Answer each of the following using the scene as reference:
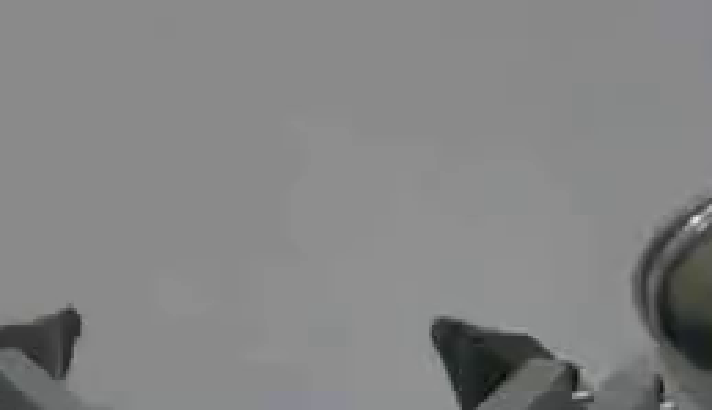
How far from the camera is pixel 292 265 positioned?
27.98 inches

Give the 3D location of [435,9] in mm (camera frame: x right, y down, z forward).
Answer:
(56, -143, 665)

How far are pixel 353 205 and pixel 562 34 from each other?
0.644 feet

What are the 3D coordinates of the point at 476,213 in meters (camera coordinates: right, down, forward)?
(0.088, 0.004, 0.705)

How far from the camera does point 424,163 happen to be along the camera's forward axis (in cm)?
69.5

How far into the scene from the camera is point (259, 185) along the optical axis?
0.695 metres

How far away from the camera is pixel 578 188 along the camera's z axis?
0.703 m

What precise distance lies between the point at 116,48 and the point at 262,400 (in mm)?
300

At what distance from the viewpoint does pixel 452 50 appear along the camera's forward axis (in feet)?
2.210

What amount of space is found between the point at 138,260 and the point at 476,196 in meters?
0.264

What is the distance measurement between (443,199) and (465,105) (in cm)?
7.2

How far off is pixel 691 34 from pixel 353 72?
239 millimetres

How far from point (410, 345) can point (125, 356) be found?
0.226 m

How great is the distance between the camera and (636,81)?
68.2 cm

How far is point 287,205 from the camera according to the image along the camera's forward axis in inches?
27.54

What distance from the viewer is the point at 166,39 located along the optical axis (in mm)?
665

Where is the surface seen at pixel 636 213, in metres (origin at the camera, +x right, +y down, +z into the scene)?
(0.203, 0.004, 0.708)

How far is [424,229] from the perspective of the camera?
70.8 cm
